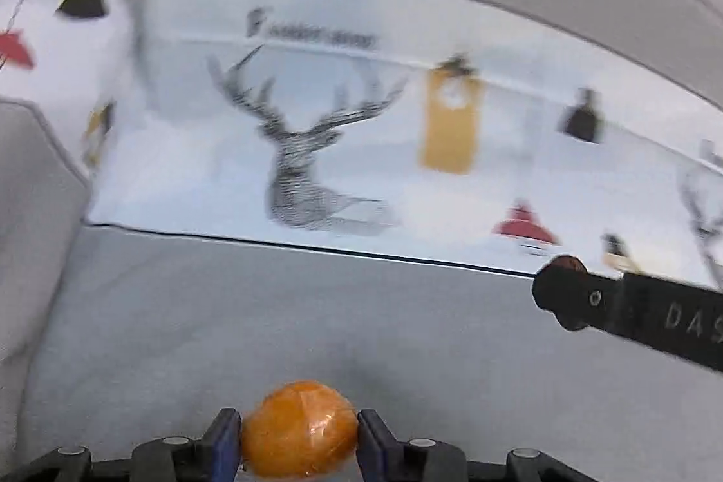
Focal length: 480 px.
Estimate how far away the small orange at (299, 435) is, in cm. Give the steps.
Real size ≈ 3.0 cm
Opposite edges: (299, 381), (299, 478)
Size in pixels = 478 - 381 = 97 px
Distance from the camera = focal length × real size / size in pixels = 480 × 3.0 / 97 = 14.8 cm
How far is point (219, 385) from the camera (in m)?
0.31
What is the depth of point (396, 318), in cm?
37.3
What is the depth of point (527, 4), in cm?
39.9
